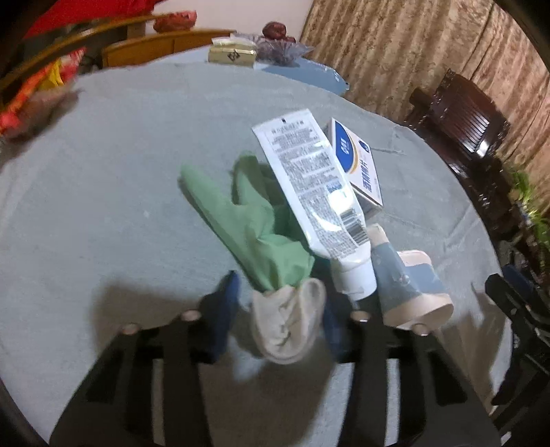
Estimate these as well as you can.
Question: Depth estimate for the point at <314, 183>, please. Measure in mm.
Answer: 132

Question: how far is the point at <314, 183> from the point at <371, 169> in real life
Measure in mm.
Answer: 77

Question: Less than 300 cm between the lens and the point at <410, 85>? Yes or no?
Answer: Yes.

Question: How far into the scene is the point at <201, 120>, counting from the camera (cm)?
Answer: 23

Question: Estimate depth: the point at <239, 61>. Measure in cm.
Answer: 39

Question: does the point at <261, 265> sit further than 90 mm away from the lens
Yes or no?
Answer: Yes.

